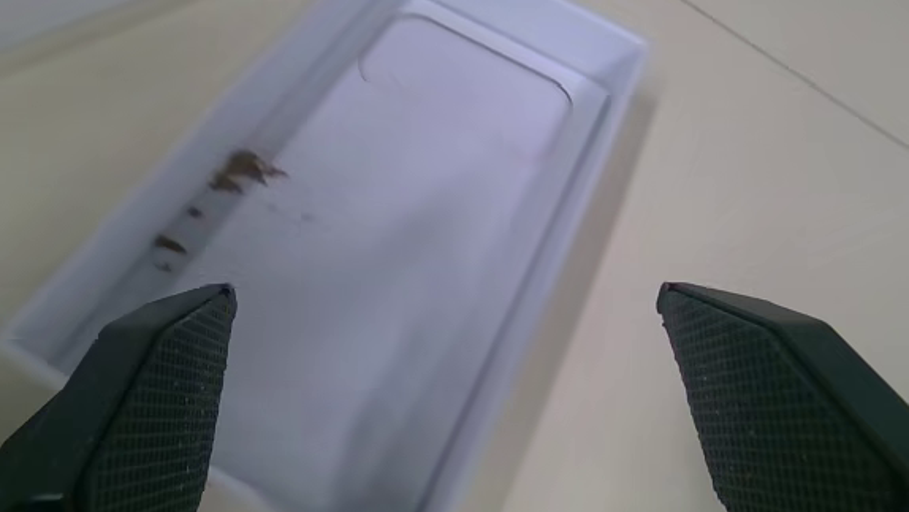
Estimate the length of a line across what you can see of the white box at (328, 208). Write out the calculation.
Physical size ≈ 11.5 cm
Opposite edges: (190, 135), (538, 320)
Size in the image = sqrt((538 - 190)^2 + (320 - 135)^2) = 394 px
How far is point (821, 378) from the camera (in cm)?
6.7
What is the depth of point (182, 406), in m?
0.079
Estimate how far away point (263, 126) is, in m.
0.206
